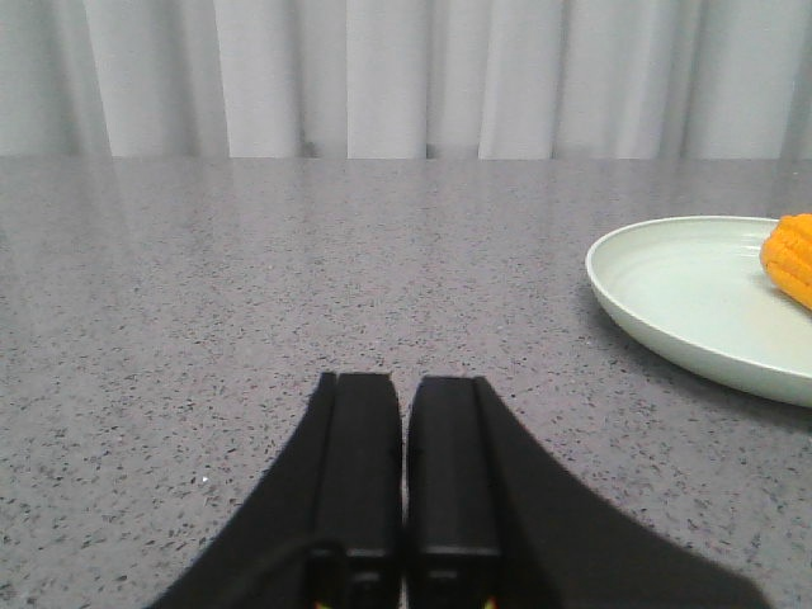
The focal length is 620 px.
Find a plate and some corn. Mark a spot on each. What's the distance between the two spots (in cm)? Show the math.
Plate: at (683, 284), depth ≈ 36.8 cm
Corn: at (788, 248), depth ≈ 33.8 cm
Offset in the image plane ≈ 4.7 cm
Depth offset = 36.8 - 33.8 = 3.0 cm
Distance = sqrt(offset in the image plane^2 + depth offset^2) = sqrt(4.7^2 + 3.0^2) = 5.6 cm
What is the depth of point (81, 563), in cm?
19.4
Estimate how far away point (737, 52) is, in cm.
63.0
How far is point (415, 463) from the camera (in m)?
0.092
